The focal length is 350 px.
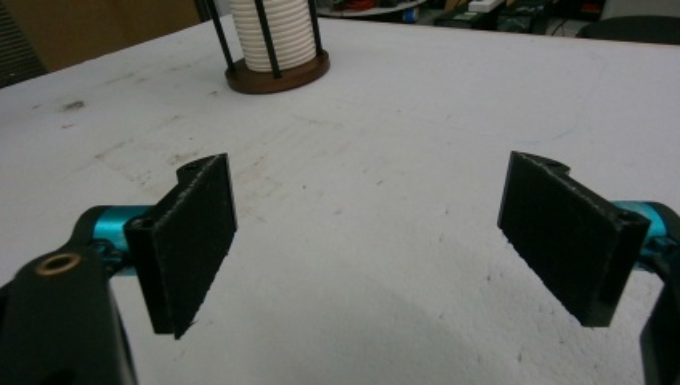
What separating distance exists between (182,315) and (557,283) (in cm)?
8.7

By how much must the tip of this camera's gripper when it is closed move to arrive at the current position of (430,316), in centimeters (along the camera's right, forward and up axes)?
(2.6, 2.3, -4.2)

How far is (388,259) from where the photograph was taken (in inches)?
6.27

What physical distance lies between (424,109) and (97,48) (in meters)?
1.94

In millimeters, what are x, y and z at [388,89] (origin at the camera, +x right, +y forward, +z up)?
(42, 298, 88)

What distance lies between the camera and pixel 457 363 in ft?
0.40

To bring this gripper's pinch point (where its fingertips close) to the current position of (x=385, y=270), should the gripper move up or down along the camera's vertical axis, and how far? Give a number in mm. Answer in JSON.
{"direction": "down", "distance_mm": 28}

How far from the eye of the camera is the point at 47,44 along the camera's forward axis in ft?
4.86

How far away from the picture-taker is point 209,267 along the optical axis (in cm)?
9.0

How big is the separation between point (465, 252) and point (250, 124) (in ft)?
0.64

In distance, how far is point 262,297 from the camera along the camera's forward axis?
5.96 inches

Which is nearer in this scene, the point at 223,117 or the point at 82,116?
the point at 223,117

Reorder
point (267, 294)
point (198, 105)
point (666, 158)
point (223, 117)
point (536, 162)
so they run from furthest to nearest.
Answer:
point (198, 105), point (223, 117), point (666, 158), point (267, 294), point (536, 162)

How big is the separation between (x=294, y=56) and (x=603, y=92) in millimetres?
253

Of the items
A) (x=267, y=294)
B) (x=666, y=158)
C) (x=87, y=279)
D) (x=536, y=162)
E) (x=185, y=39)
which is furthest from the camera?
(x=185, y=39)

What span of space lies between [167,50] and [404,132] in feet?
1.35

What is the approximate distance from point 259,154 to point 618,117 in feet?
0.78

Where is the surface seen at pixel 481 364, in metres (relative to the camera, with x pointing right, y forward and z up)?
(0.049, 0.119, -0.059)

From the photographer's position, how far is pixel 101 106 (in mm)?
353

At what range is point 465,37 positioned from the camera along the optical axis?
1.235ft

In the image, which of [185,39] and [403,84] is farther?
[185,39]

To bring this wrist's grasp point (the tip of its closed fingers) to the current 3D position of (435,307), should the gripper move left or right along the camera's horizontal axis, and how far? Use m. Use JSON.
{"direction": "right", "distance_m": 0.029}

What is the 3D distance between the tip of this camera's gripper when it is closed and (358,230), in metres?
0.06

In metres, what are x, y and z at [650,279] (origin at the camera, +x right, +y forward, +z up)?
(0.118, 0.132, -0.033)

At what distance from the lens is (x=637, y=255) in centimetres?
6.6

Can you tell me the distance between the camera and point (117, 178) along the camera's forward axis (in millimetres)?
240

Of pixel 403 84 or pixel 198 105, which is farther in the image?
pixel 198 105
